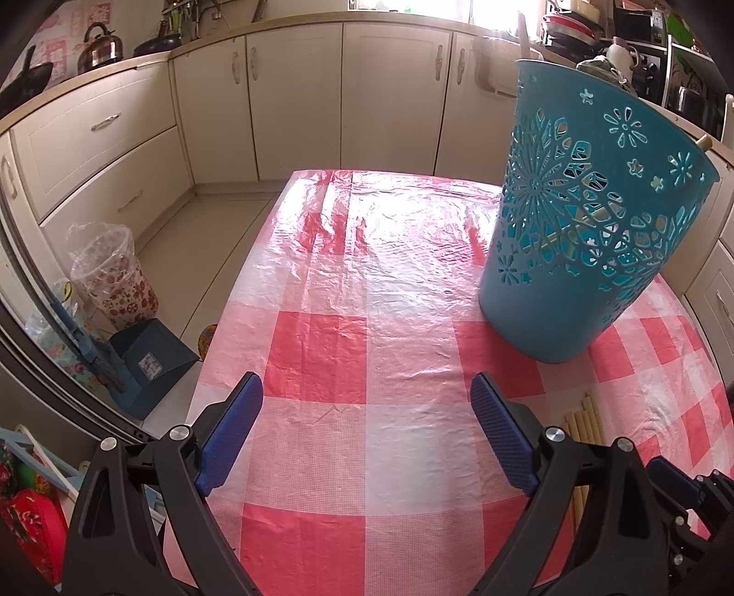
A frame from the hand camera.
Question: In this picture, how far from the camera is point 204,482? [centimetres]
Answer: Maybe 5.4 cm.

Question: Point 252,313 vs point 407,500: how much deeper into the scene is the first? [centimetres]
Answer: Close to 6.3 cm.

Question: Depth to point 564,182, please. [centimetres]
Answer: Point 564,182 sits about 9.0 cm away.

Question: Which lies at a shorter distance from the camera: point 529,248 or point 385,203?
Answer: Looks like point 529,248.

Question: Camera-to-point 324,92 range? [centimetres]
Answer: About 82.2 cm from the camera.

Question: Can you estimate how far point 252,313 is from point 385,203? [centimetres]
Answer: Around 17.1 cm, point to point.

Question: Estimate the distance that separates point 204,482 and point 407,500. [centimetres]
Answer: Just about 8.9 cm.

